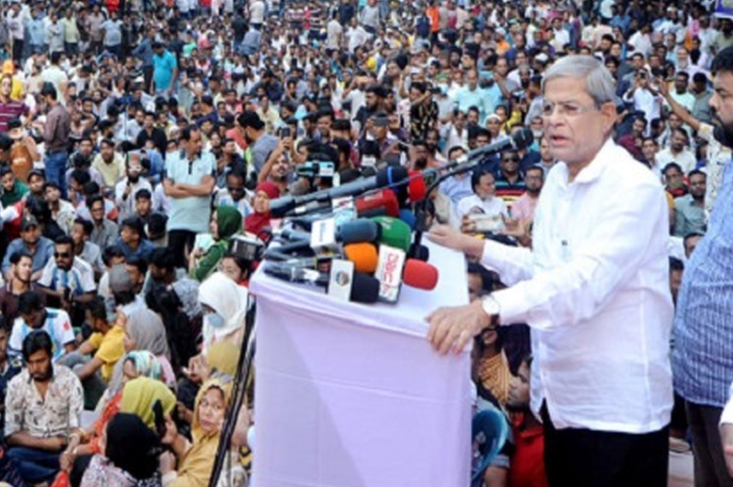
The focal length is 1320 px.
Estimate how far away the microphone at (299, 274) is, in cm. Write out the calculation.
Edges: (262, 270), (378, 291)
Actual span across the line of sight ≈ 26.0 cm
Span in the image = √((378 − 262)² + (291 − 270)²) = 118 px
Distance from the camera = focal length × actual span / span in the image = 1320 × 26.0 / 118 = 290.8 cm
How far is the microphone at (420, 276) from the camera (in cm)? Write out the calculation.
Edges: (402, 274), (438, 274)
Actual span across the line of sight ≈ 8.2 cm
Span in the image = 438 − 402 = 36 px
Distance from the camera = focal length × actual span / span in the image = 1320 × 8.2 / 36 = 300.7 cm
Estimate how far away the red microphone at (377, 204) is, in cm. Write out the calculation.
Edges: (354, 202), (399, 202)
Actual span across the line of sight ≈ 11.0 cm
Span in the image = 399 − 354 = 45 px
Distance from the camera = focal length × actual span / span in the image = 1320 × 11.0 / 45 = 322.7 cm
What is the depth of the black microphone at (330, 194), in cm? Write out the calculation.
Edges: (269, 207), (409, 172)
Actual span across the line of sight ≈ 35.9 cm
Span in the image = √((409 − 269)² + (207 − 172)²) = 144 px
Distance from the camera = focal length × actual span / span in the image = 1320 × 35.9 / 144 = 329.1 cm
